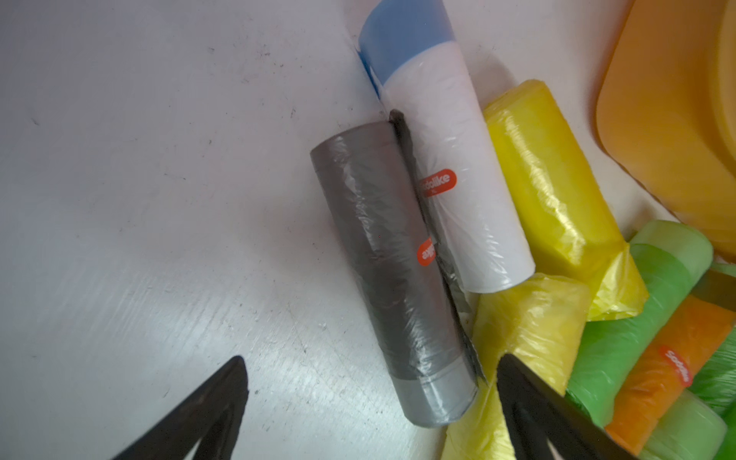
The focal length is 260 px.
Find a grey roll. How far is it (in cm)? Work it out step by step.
Position in the image: (356, 160)
Edges: (348, 130), (446, 424)
Span in the image = sqrt((446 - 348)^2 + (424 - 130)^2) = 310 px
True span: about 14.5 cm
Distance = focal length * true span / span in the image = 260 * 14.5 / 310 = 12.2 cm
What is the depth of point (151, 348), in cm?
13.0
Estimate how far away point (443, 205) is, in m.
0.136
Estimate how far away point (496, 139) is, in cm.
14.2
